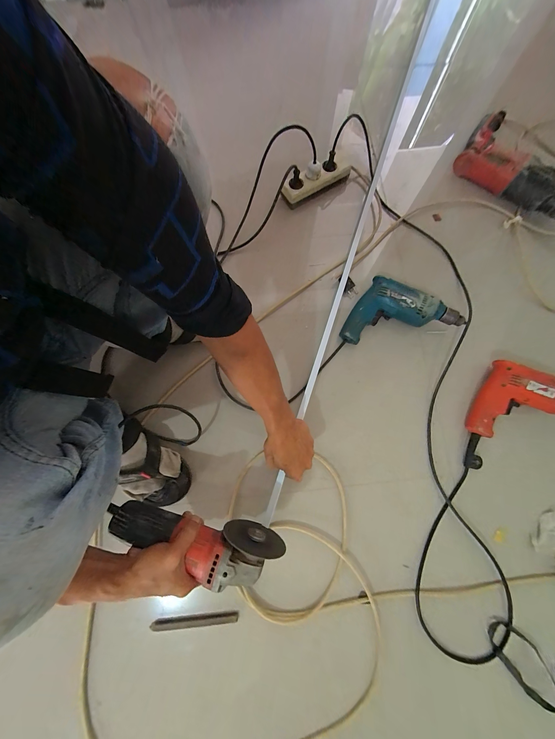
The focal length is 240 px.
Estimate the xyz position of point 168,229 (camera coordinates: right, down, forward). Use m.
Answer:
(-0.084, -0.107, 0.183)

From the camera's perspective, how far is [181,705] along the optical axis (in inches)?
16.65

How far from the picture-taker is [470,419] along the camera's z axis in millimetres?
500

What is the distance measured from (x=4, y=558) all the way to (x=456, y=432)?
0.666 metres

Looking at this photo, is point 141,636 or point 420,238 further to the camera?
point 420,238

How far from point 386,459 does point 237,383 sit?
36.5 cm

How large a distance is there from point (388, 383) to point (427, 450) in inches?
6.32

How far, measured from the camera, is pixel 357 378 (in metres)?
0.539

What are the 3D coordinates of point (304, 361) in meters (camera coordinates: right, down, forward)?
(0.062, -0.018, 0.556)

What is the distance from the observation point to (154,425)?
51.9cm

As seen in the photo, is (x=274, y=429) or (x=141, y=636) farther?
(x=141, y=636)

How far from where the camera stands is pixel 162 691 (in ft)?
1.405

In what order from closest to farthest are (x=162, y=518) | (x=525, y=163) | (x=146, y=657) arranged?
(x=162, y=518)
(x=146, y=657)
(x=525, y=163)

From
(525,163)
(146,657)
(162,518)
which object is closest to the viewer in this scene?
(162,518)

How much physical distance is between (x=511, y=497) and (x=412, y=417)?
245 millimetres

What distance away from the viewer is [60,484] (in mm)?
180

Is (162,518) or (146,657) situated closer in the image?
(162,518)

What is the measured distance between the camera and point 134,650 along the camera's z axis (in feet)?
1.449

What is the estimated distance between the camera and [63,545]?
0.553 feet

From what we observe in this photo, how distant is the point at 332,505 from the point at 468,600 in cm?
29.6

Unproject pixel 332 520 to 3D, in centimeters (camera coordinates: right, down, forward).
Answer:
(11.0, 30.3, 47.8)

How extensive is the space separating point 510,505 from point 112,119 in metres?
0.789

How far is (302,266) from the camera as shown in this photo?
596mm
